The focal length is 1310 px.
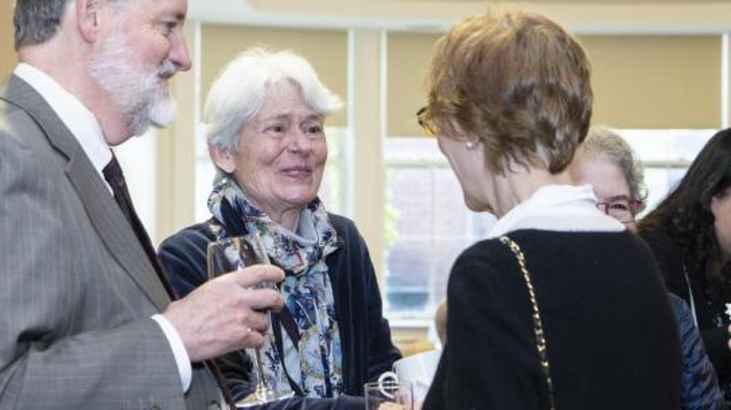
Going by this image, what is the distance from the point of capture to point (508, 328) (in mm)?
1587

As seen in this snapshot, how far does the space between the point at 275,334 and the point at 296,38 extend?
950 cm

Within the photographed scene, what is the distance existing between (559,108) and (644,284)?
0.84ft

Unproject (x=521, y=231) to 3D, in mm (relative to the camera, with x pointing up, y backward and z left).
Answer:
(-34, -1649, -196)

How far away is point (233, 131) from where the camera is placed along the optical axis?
2.81 meters

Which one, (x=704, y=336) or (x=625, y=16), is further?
(x=625, y=16)

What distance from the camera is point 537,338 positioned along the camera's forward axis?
1598 millimetres

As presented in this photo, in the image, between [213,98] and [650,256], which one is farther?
[213,98]

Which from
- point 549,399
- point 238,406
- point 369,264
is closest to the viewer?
point 549,399

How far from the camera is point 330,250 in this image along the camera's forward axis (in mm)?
2737

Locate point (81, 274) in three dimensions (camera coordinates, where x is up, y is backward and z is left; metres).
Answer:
(-0.09, -1.76, 0.38)

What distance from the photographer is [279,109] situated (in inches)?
110

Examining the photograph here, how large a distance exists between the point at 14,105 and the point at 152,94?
22cm

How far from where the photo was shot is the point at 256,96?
110 inches

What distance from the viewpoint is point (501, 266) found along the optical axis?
161 centimetres

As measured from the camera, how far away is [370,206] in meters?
12.1

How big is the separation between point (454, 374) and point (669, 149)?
11.1 metres

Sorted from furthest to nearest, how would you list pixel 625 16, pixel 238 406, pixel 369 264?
1. pixel 625 16
2. pixel 369 264
3. pixel 238 406

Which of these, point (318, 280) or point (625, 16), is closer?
point (318, 280)

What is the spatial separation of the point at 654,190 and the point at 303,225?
10332 mm

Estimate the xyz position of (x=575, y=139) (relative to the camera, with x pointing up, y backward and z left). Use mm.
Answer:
(89, -1762, -283)

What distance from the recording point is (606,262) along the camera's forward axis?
166cm

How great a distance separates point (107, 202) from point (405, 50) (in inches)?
406
